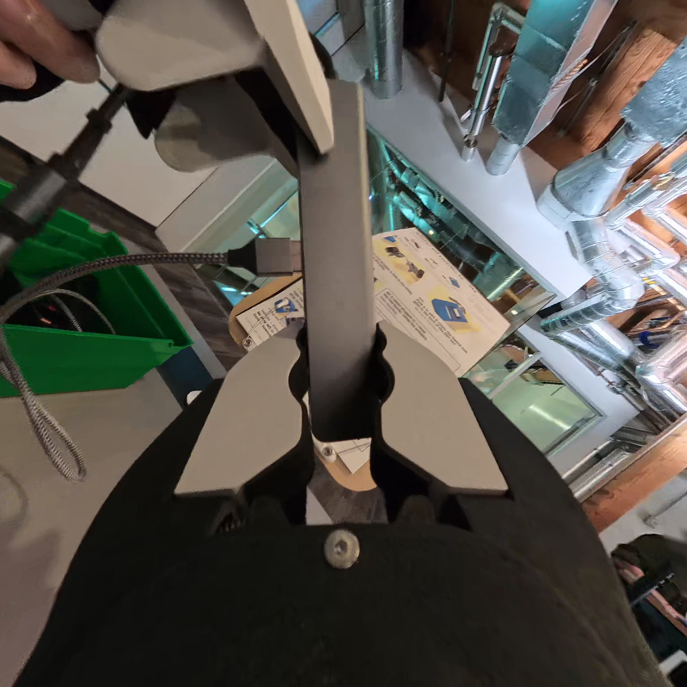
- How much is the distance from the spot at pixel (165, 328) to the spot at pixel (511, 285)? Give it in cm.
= 460.3
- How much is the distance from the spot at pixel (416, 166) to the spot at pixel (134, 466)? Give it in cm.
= 336.0
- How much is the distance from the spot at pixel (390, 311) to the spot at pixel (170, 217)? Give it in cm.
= 356.4
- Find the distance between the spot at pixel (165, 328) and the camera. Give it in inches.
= 15.4
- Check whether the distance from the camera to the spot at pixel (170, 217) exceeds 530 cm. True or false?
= false
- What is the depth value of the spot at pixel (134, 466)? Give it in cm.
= 6.9
